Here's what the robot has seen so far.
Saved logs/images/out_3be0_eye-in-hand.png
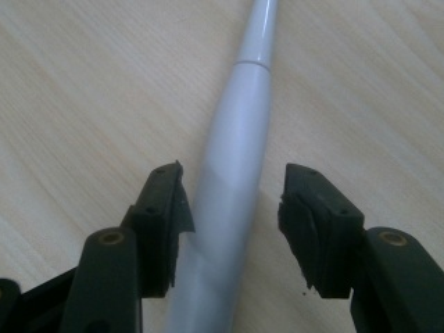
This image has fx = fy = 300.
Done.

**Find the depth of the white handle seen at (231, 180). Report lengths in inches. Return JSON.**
{"value_in": 4.9}

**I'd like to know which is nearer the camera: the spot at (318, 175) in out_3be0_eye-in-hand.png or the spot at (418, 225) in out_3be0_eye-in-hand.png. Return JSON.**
{"value": "spot at (318, 175) in out_3be0_eye-in-hand.png"}

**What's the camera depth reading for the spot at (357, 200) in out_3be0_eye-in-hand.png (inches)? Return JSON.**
{"value_in": 5.6}

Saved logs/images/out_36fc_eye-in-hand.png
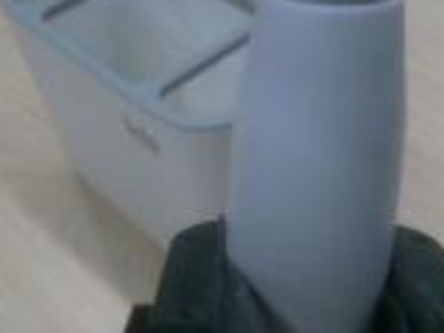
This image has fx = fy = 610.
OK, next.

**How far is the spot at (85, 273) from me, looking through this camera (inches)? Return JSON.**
{"value_in": 12.2}

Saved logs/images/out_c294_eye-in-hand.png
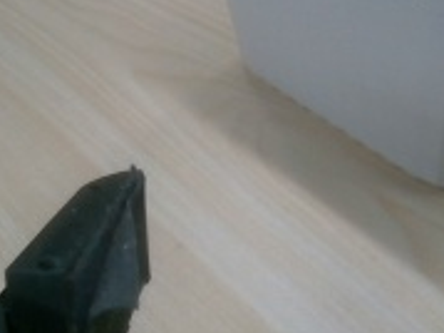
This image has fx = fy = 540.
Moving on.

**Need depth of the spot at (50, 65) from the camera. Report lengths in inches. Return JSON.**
{"value_in": 12.7}

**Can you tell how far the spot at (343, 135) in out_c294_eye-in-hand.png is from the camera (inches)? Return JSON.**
{"value_in": 9.6}

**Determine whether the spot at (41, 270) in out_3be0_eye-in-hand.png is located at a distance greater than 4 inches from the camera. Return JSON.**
{"value": true}

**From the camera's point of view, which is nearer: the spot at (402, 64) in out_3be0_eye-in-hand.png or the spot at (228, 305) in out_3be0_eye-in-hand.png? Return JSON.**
{"value": "spot at (228, 305) in out_3be0_eye-in-hand.png"}

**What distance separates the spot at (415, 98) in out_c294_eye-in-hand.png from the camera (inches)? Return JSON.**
{"value_in": 7.2}

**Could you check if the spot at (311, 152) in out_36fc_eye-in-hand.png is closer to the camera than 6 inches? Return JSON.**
{"value": true}

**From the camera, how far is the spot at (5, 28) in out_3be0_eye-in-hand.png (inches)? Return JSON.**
{"value_in": 5.6}

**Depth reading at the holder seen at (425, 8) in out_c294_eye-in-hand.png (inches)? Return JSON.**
{"value_in": 6.1}

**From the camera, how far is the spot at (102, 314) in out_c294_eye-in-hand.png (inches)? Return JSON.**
{"value_in": 3.0}

